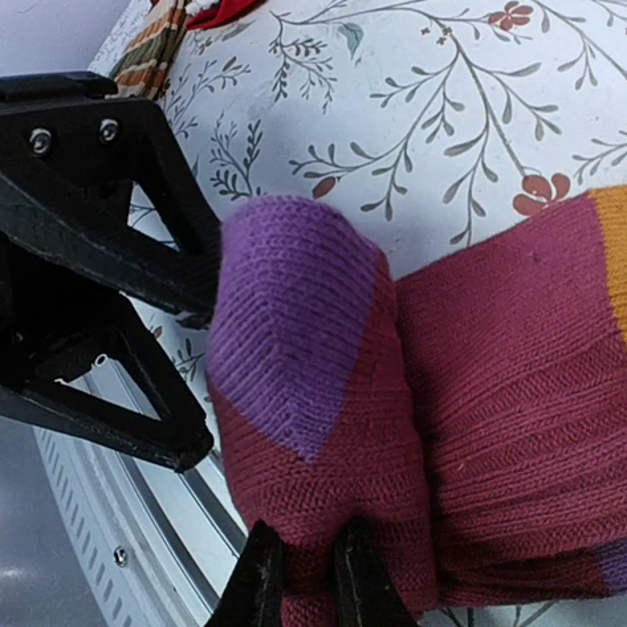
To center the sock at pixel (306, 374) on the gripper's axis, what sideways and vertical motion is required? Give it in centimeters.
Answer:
left: 0.1 cm / up: 3.9 cm
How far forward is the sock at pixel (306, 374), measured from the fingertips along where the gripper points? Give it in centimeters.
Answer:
0.9 cm
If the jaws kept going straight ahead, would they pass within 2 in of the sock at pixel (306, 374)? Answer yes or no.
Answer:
yes
